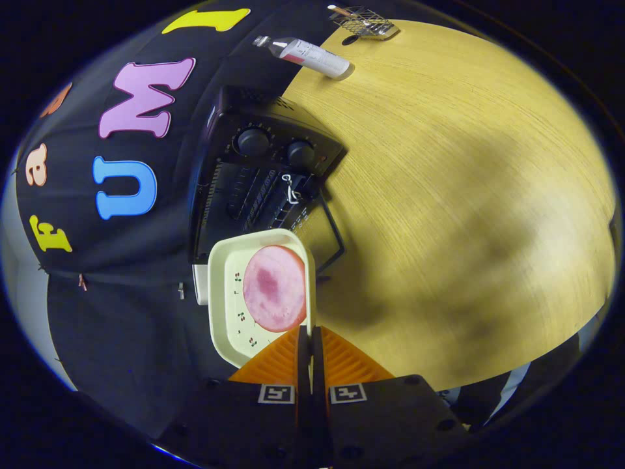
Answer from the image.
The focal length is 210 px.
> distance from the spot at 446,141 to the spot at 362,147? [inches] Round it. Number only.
5
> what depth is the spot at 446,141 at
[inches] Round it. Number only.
7
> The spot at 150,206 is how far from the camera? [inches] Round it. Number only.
28
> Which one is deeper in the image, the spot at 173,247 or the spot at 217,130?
spot at 173,247
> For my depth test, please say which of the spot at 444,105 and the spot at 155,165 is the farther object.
spot at 155,165
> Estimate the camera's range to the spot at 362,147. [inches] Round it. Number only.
11
